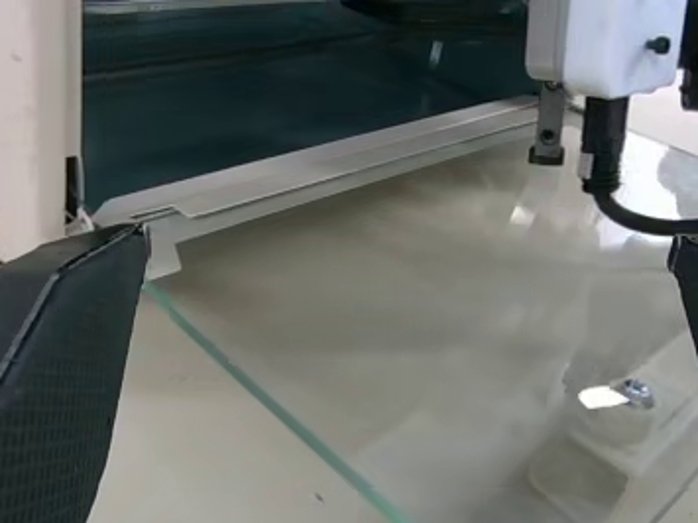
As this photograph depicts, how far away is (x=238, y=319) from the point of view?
0.249 m

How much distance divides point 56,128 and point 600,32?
155mm

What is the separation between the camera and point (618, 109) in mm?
246

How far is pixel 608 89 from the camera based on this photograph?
232mm

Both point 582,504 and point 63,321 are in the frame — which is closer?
point 63,321

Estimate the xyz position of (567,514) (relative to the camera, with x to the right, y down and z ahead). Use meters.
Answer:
(0.056, 0.064, 0.201)

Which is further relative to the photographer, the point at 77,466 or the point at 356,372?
the point at 356,372

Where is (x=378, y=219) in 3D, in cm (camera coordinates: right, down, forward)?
(1.2, -1.7, 31.1)

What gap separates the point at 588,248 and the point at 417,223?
7.1 centimetres

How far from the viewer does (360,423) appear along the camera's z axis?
0.715 feet

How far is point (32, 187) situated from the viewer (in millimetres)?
198

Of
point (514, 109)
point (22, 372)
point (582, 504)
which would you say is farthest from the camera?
point (514, 109)

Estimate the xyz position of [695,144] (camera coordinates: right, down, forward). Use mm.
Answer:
(195, -66, 429)

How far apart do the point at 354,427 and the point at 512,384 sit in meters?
0.055

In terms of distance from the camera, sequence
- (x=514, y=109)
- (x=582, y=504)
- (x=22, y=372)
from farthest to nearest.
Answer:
1. (x=514, y=109)
2. (x=582, y=504)
3. (x=22, y=372)

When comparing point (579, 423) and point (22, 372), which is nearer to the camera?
point (22, 372)

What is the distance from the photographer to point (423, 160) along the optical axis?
26.8cm

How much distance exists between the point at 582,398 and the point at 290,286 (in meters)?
0.102

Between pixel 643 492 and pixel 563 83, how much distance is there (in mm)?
123

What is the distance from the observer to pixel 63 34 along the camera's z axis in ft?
0.591

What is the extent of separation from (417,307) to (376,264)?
2.7 cm

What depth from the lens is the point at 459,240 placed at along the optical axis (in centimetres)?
30.8

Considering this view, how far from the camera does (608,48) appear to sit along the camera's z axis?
0.739 feet
